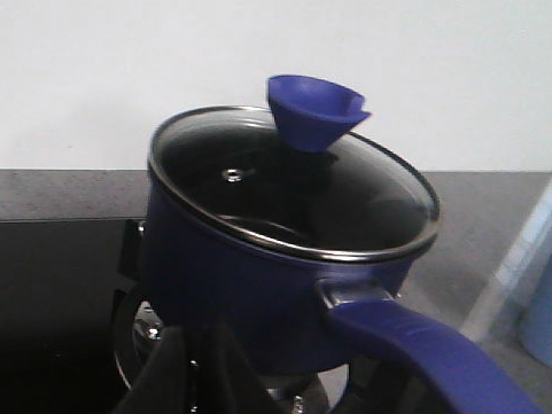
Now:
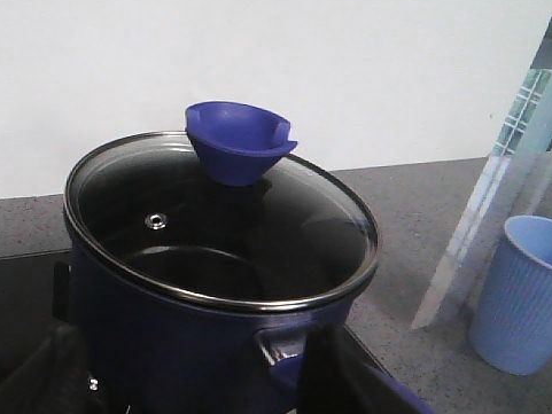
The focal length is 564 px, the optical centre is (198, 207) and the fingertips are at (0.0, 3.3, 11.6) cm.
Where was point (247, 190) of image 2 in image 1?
[316, 158]
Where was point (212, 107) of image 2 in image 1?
[292, 79]
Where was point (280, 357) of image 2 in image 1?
[338, 302]
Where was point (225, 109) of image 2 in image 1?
[303, 82]
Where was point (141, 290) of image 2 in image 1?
[215, 231]
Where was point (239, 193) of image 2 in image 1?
[309, 159]
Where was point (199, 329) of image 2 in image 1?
[263, 272]
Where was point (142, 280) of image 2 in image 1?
[217, 222]
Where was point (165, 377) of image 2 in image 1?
[228, 317]
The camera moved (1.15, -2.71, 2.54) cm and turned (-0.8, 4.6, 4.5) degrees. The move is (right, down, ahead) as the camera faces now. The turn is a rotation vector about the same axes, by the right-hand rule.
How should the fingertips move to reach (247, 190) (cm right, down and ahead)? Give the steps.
Match in image 1: (316, 158)
Lens distortion: small
Corrected for the turn = (316, 158) rotated by (0.8, -4.6, -4.5) degrees = (265, 144)
Shift in y = 144 − 190 = -46 px
Pixels from centre = 144 − 207 = -63 px
Depth = (focal length × move down − pixels from centre × move ahead) ÷ shift = (564 × (-2.71) − (-63) × 2.54) ÷ (-46) = (-1528.44 − (-160.02)) ÷ (-46) = -1368.42 ÷ (-46) = 29.7 cm
Right of the camera = (x − centre x) × depth ÷ focal length = (247 − 198) × 29.7 ÷ 564 = 2.6 cm
Down from the camera = (y − centre y) × depth ÷ focal length = (190 − 207) × 29.7 ÷ 564 = -0.9 cm
Offset = (right, down, depth) − fingertips = (2.6, -0.9, 29.7) − (0.0, 3.3, 11.6) = (2.6, -4.2, 18.1) cm
Would the fingertips close on that exact spot? no
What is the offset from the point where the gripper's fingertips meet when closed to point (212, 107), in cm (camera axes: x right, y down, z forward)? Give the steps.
Match in image 1: (292, 79)
Lens distortion: small
Corrected for the turn = (292, 79) rotated by (0.8, -4.6, -4.5) degrees = (236, 67)
Shift in y = 67 − 107 = -40 px
Pixels from centre = 67 − 207 = -140 px
Depth = (focal length × move down − pixels from centre × move ahead) ÷ shift = (564 × (-2.71) − (-140) × 2.54) ÷ (-40) = (-1528.44 − (-355.6)) ÷ (-40) = -1172.84 ÷ (-40) = 29.3 cm
Right of the camera = (x − centre x) × depth ÷ focal length = (212 − 198) × 29.3 ÷ 564 = 0.7 cm
Down from the camera = (y − centre y) × depth ÷ focal length = (107 − 207) × 29.3 ÷ 564 = -5.2 cm
Offset = (right, down, depth) − fingertips = (0.7, -5.2, 29.3) − (0.0, 3.3, 11.6) = (0.7, -8.5, 17.7) cm
Would the fingertips close on that exact spot? no
